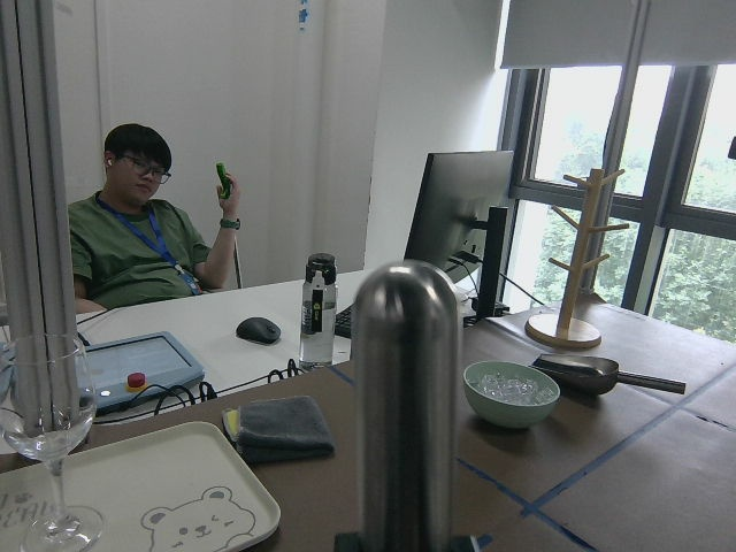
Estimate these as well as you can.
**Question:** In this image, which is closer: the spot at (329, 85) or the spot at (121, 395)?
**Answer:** spot at (121, 395)

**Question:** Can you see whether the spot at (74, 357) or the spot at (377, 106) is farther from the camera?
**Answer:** spot at (377, 106)

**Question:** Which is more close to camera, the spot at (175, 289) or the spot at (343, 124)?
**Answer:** spot at (175, 289)

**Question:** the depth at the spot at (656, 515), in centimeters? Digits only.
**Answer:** 60

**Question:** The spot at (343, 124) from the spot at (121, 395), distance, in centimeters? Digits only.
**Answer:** 187

